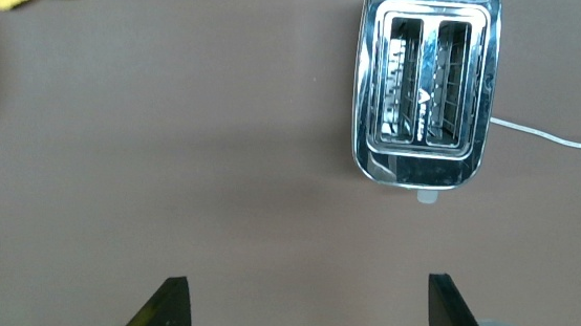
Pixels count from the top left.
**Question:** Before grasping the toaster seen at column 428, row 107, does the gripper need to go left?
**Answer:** No

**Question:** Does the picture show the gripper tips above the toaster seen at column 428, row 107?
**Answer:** No.

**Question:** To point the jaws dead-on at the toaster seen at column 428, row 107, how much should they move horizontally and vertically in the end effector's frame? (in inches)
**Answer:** You'd move 4.6 inches right and 2.2 inches up.

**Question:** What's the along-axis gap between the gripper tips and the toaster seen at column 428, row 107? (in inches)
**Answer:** Around 11.8 inches to go.

